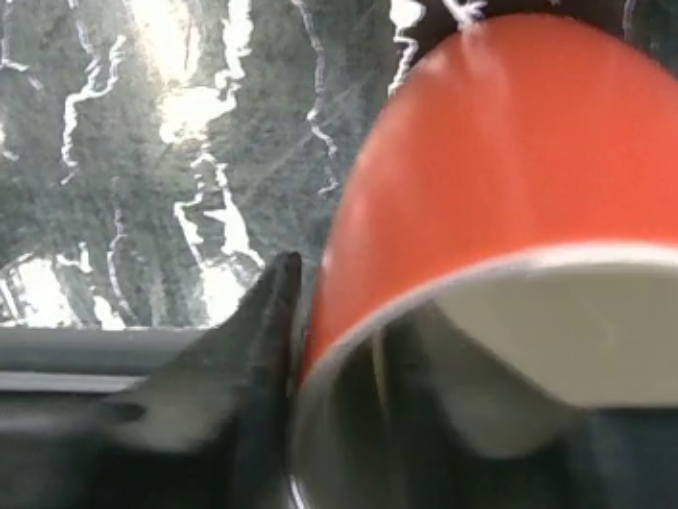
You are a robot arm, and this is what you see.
Prompt: How far off is the mug at pixel (573,156) from whoever took this picture?
Response: 4.1 inches

Prompt: Does point (198,114) lie beyond 5 inches of the camera?
Response: yep

Prompt: Point (198,114) to the mug at pixel (573,156), how far?
Response: 4.5 inches

Prompt: So which is further, point (81,348) or point (538,143)?
Response: point (81,348)

